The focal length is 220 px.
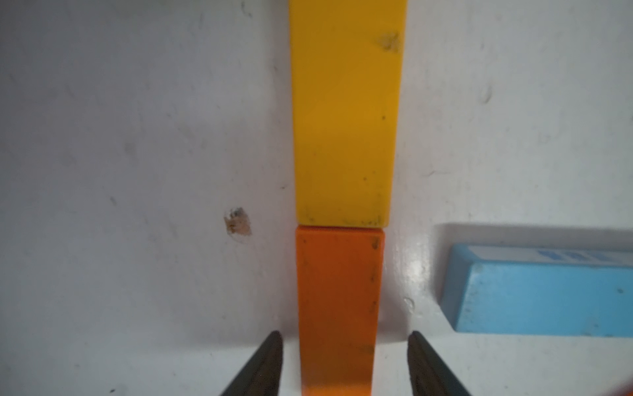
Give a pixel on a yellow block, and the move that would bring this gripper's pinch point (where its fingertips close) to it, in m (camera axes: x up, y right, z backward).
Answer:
(344,112), offset (0.075, 0.002, 0.036)

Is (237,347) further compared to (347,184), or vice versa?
(237,347)

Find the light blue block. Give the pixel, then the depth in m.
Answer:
[541, 294], 0.077 m

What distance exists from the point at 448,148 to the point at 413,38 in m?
0.03

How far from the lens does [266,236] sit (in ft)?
0.28

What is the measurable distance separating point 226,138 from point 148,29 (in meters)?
0.04

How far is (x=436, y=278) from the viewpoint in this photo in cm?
9.0

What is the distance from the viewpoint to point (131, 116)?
7.3 centimetres

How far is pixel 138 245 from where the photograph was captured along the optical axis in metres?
0.09

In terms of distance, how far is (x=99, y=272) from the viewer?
8.8 centimetres

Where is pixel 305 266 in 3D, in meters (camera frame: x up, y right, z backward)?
(-0.017, -0.010, -0.071)

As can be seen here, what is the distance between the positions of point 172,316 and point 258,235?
5.3 cm

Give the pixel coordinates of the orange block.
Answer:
(338, 291)

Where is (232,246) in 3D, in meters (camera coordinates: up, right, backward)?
(-0.013, -0.040, -0.085)

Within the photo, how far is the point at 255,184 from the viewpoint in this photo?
7.9 centimetres

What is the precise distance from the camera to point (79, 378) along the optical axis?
4.04 inches

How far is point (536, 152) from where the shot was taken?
7.5 centimetres

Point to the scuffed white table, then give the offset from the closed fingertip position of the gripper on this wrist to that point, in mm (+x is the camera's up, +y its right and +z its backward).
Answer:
(137,137), offset (74, -67, 21)

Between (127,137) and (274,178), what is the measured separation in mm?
50

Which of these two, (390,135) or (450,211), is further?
(450,211)
